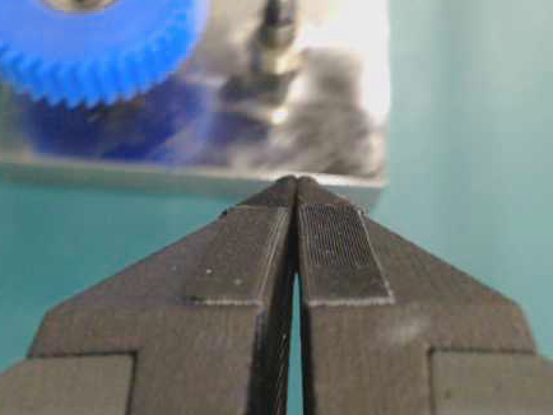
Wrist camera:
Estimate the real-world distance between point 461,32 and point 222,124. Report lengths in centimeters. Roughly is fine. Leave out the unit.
13

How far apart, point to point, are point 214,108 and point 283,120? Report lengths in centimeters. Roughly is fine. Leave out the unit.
3

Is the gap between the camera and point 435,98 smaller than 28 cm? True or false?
false

